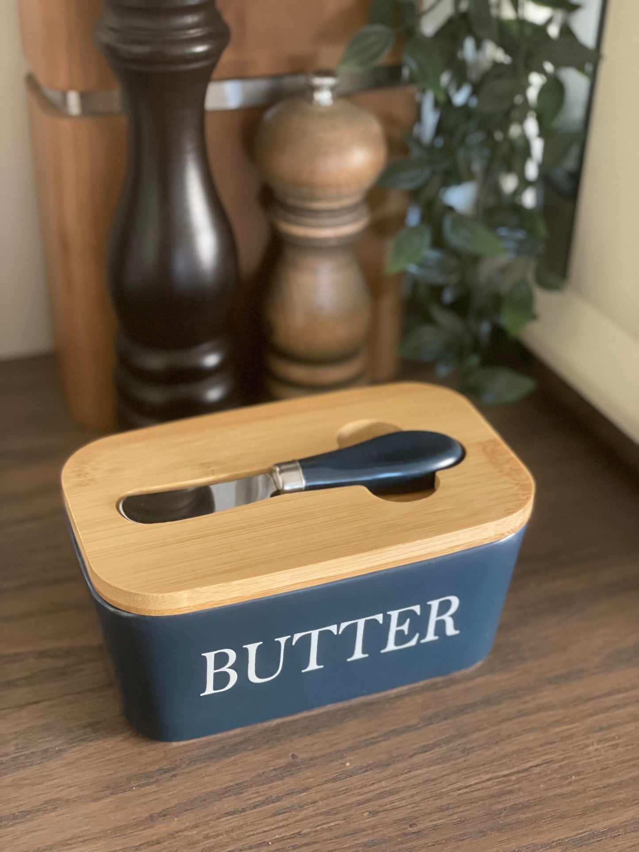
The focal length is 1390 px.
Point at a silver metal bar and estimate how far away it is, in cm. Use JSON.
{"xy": [221, 90], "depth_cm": 59.8}
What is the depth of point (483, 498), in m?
0.51
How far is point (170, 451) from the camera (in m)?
0.53
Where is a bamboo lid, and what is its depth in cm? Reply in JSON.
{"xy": [284, 520], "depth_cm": 49.6}
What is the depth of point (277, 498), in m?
0.51
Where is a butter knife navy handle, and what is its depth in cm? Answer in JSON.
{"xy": [384, 464], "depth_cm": 51.5}
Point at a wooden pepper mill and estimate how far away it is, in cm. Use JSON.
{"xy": [317, 238], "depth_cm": 60.1}
